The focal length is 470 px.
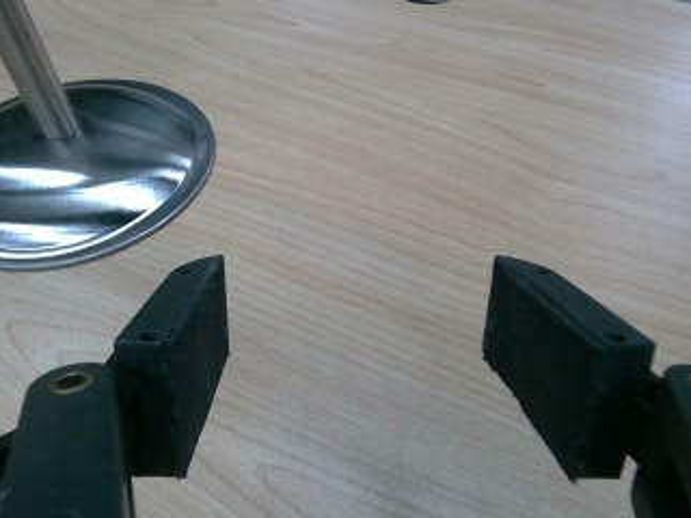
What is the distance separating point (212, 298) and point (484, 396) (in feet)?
0.395

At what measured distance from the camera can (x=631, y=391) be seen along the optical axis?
2.86 inches

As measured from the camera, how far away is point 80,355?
0.172m

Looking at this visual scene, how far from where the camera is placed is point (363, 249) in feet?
0.699

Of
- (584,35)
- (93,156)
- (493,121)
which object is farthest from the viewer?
(584,35)

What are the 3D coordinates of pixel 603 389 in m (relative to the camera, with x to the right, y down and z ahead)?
(0.038, 0.019, 0.072)

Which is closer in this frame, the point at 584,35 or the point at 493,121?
the point at 493,121

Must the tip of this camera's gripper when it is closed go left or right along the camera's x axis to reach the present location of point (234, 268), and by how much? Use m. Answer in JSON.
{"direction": "left", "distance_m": 0.050}

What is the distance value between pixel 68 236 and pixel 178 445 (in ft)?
0.553

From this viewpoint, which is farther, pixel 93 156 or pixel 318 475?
pixel 93 156

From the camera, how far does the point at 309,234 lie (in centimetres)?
21.7

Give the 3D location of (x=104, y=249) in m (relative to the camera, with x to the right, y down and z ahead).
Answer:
(-0.106, -0.004, 0.200)

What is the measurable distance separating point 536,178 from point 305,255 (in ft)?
0.431

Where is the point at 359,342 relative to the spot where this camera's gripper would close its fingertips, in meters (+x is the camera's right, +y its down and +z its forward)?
(0.004, 0.024, 0.071)

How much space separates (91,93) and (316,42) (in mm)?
153

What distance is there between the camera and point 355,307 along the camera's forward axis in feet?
0.636

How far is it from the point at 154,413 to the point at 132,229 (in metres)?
0.159

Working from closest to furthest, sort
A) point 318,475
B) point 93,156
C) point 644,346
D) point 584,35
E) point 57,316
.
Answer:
point 644,346 < point 318,475 < point 57,316 < point 93,156 < point 584,35

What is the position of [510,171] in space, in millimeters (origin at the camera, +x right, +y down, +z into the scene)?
(87, -46, 253)

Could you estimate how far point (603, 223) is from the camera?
9.18 inches

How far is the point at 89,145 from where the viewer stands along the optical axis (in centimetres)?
23.0

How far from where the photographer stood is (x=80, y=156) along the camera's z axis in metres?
0.225

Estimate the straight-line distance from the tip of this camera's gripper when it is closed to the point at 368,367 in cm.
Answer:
7.3

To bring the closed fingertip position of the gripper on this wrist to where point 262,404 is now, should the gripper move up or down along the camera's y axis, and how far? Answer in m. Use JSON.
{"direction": "down", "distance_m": 0.044}

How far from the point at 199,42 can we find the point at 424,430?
292mm

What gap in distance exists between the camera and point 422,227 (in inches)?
8.80

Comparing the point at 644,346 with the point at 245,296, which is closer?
the point at 644,346
